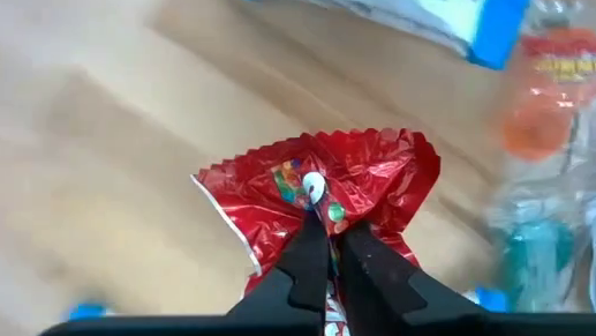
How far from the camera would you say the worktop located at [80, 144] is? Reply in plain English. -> I'd estimate 0.16 metres.
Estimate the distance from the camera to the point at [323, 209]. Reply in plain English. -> Approximately 0.10 metres.
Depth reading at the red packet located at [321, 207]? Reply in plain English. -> 0.10 metres from the camera.
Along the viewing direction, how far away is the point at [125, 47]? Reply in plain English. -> That's 0.14 metres.
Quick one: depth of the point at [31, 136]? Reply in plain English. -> Depth: 0.16 metres.
